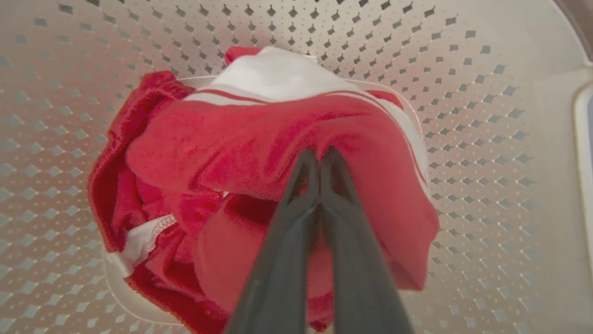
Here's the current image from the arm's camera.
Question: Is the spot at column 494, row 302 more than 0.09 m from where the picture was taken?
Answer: Yes.

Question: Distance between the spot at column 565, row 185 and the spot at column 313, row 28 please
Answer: The distance is about 0.168 m.

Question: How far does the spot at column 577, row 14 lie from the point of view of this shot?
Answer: Roughly 0.115 m.

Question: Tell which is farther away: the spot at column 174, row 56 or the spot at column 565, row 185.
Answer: The more distant is the spot at column 174, row 56.

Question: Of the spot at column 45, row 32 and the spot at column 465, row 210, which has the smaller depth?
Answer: That's the spot at column 45, row 32.

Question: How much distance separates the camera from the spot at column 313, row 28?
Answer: Roughly 0.187 m.

